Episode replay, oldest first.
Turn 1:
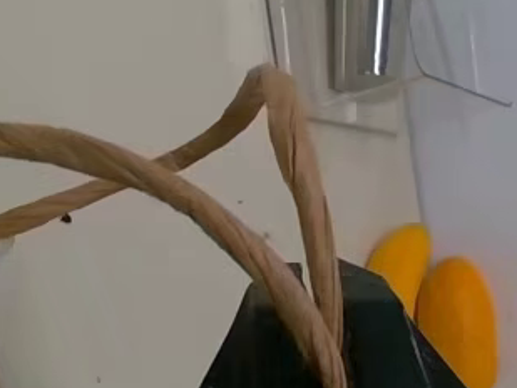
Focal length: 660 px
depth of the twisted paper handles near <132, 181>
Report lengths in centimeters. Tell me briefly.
Somewhere near 7.0 cm.
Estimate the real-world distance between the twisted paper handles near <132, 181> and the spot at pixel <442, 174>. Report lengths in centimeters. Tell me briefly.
About 53.8 cm apart.
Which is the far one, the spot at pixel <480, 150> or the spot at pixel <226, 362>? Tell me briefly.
It's the spot at pixel <480, 150>.
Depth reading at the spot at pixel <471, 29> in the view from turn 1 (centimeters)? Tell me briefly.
Estimated at 55.8 cm.
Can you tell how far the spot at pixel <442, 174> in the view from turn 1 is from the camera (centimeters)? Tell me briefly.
I'd say 57.9 cm.
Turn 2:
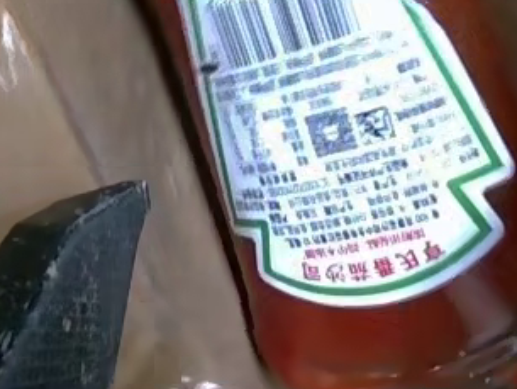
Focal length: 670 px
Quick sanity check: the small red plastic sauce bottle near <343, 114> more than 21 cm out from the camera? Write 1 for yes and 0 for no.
0
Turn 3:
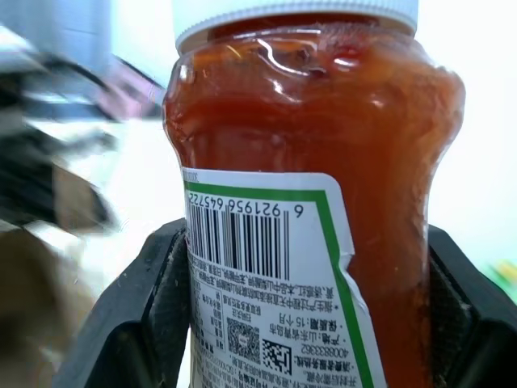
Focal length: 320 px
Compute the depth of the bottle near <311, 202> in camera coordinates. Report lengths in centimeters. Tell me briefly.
5.7 cm or so.
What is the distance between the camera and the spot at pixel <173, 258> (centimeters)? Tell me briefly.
It's 7.3 cm away.
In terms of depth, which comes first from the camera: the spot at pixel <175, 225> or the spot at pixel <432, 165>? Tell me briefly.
That would be the spot at pixel <432, 165>.
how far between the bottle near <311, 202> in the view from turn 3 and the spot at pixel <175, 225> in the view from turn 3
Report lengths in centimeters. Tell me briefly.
Around 4.2 cm, point to point.
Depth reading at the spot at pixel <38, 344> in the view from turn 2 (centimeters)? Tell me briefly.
I'd say 6.9 cm.
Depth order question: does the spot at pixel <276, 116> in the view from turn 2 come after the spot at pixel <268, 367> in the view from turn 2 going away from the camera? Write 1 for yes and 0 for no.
0
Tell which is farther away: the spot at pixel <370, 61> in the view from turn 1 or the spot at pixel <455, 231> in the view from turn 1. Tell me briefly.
the spot at pixel <455, 231> in the view from turn 1
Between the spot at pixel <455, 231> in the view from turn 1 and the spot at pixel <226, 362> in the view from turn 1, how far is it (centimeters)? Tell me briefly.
Around 52.7 cm.
